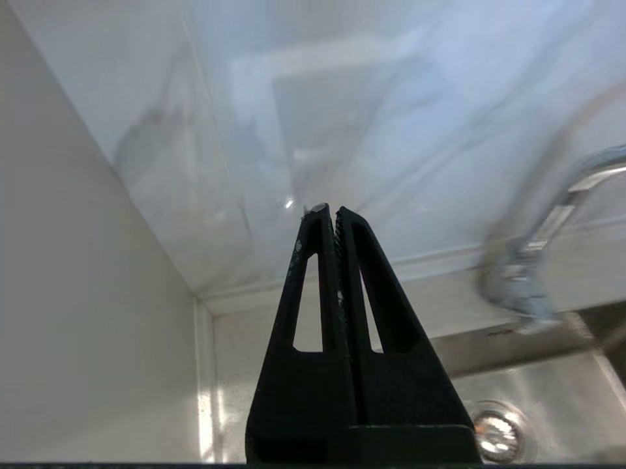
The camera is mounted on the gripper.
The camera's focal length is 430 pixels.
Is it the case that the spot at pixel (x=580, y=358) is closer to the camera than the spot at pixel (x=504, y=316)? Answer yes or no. No.
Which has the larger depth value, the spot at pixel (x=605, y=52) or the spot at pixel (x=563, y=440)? The more distant is the spot at pixel (x=563, y=440).
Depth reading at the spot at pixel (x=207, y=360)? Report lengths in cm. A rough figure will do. 56cm.
